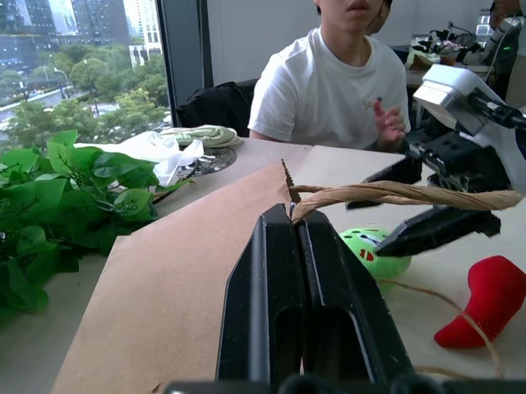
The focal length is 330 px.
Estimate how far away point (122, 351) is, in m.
0.124
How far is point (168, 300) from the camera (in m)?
0.133
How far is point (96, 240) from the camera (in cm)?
40.4
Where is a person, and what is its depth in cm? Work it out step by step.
Location: (329, 73)
Opposite edges: (267, 65), (405, 77)
Span in the image = √((405 - 267)² + (77 - 65)²) = 139 px
Real span ≈ 38.2 cm
Depth = focal length · real span / span in the image = 330 · 38.2 / 139 = 90.7 cm
